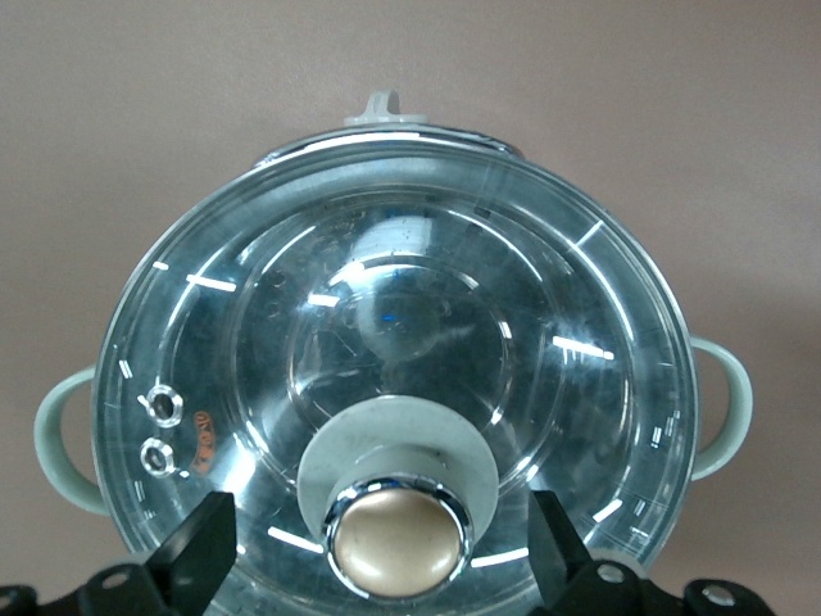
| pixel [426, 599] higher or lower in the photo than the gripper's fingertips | lower |
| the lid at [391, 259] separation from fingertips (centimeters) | 9 |
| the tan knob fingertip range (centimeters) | 3 |
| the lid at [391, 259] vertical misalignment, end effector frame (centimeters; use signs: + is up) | 8 |
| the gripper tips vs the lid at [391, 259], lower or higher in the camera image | lower |
